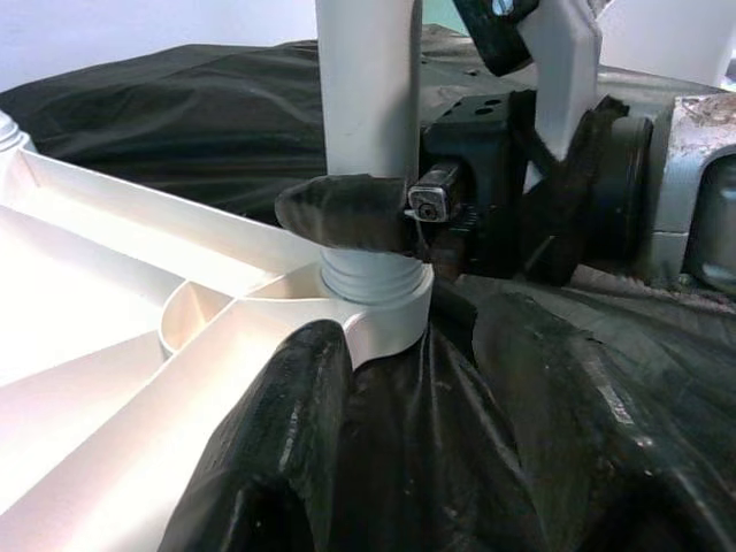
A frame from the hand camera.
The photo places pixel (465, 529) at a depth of 150 mm.
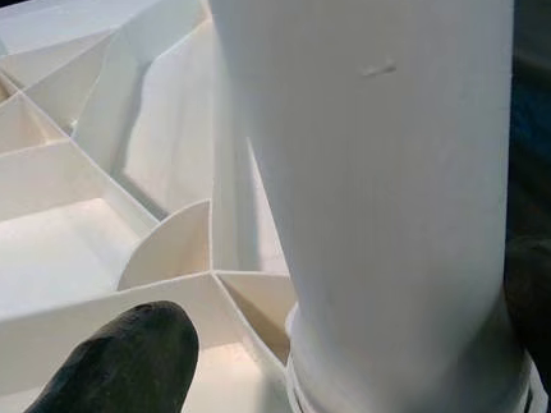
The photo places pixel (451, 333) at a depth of 77 mm.
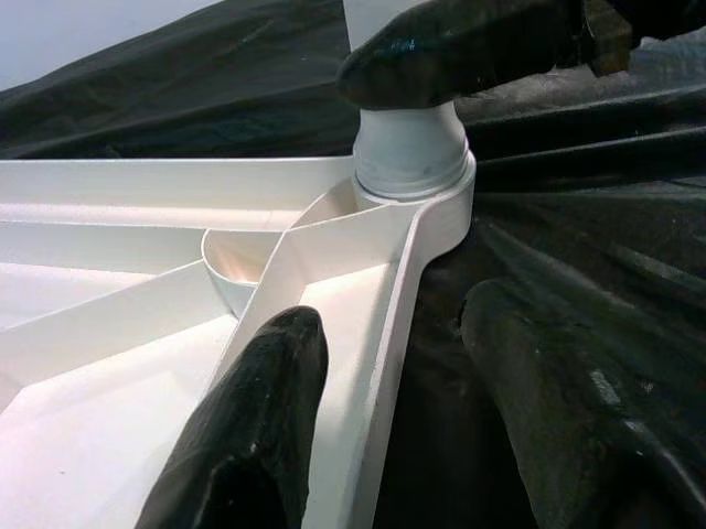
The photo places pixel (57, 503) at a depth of 140 mm.
